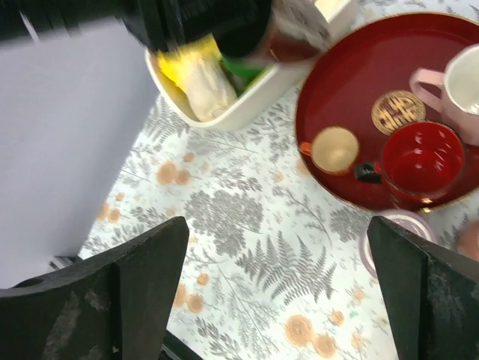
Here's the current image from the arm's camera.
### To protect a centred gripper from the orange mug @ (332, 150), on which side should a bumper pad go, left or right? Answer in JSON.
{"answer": "right"}

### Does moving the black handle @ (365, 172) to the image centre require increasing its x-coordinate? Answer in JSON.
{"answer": "no"}

